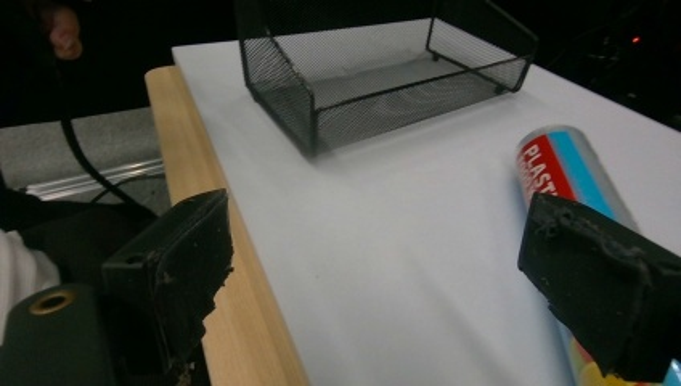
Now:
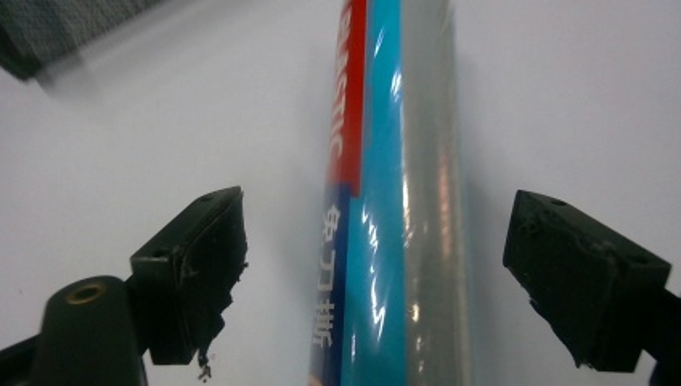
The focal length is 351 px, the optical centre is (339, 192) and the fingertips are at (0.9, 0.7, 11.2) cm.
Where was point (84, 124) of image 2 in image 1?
[342, 188]
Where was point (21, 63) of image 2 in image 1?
[306, 149]
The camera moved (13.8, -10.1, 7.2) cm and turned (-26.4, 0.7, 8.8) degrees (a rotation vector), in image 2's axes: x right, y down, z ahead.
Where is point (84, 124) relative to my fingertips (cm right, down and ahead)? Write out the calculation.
Same point in image 1: (342, 188)
Lens distortion: small
With the camera's turn undone = (342, 188) rotated by (26.4, -0.7, -8.8) degrees = (323, 13)
Parallax in x = 323 - 84 = 239 px
Pixels from centre = 323 - 339 = -16 px
Depth = (focal length * move right - pixels from centre * move ahead) / parallax = (351 * 13.8 - (-16) * 7.2) / 239 = (4843.8 - (-115.2)) / 239 = 4959 / 239 = 20.7 cm
Right of the camera ~ -15.2 cm
Down from the camera ~ -4.1 cm
From the fingertips = (right, down, depth) - fingertips = (-15.2, -4.1, 20.7) - (0.9, 0.7, 11.2) = (-16.1, -4.8, 9.5) cm
Would the fingertips close on that exact spot? no
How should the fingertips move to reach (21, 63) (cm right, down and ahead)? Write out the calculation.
Same point in image 1: (306, 149)
Lens distortion: small
With the camera's turn undone = (306, 149) rotated by (26.4, -0.7, -8.8) degrees = (274, -31)
Parallax in x = 274 - 21 = 253 px
Pixels from centre = 274 - 339 = -65 px
Depth = (focal length * move right - pixels from centre * move ahead) / parallax = (351 * 13.8 - (-65) * 7.2) / 253 = (4843.8 - (-468)) / 253 = 5311.8 / 253 = 21.0 cm
Right of the camera ~ -19.2 cm
Down from the camera ~ -7.8 cm
From the fingertips = (right, down, depth) - fingertips = (-19.2, -7.8, 21.0) - (0.9, 0.7, 11.2) = (-20.1, -8.5, 9.8) cm
Would the fingertips close on that exact spot? no
